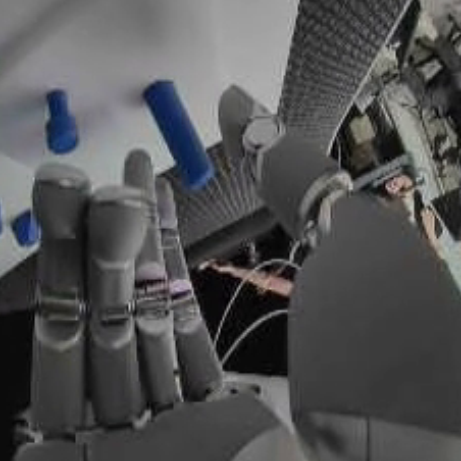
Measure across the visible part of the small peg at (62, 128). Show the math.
Physical span: about 2.2 cm
Endpoints: (62, 90), (62, 154)
Span in pixels = 154 - 90 = 64 px
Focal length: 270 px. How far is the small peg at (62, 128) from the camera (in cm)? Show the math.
Distance = focal length * physical span / span in pixels = 270 * 2.2 / 64 = 9.3 cm
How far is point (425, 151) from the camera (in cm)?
236.3
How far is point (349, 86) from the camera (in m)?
0.25
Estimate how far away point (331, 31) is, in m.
0.16
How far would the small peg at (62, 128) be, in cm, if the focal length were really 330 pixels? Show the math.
Distance = focal length * physical span / span in pixels = 330 * 2.2 / 64 = 11.3 cm
